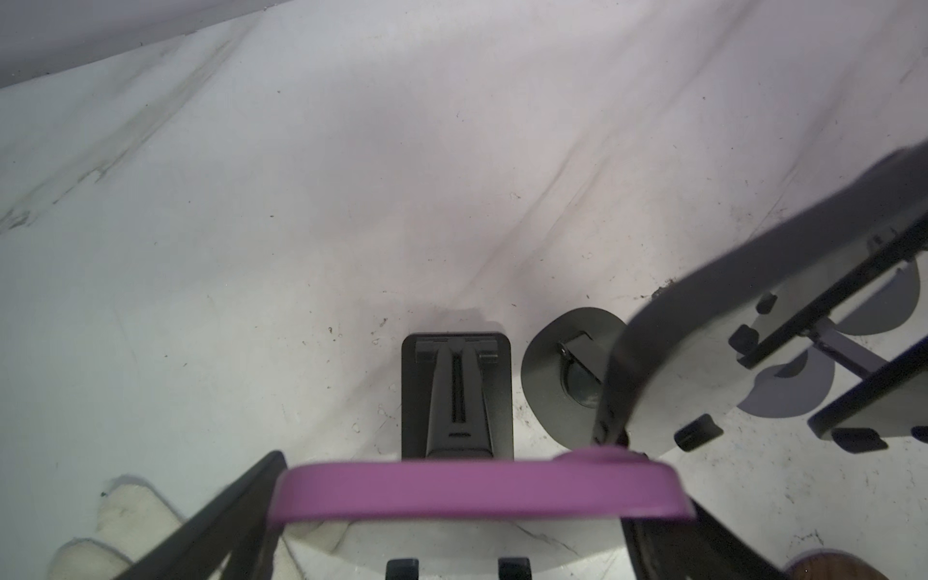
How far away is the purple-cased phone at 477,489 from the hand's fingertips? approximately 5.0 centimetres
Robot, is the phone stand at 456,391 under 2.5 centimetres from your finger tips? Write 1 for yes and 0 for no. 0
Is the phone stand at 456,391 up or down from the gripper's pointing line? down
